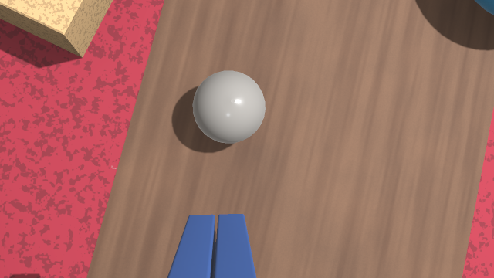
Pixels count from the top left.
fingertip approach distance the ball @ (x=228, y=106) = 138 mm
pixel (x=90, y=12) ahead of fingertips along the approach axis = 166 mm
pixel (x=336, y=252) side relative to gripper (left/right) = Right
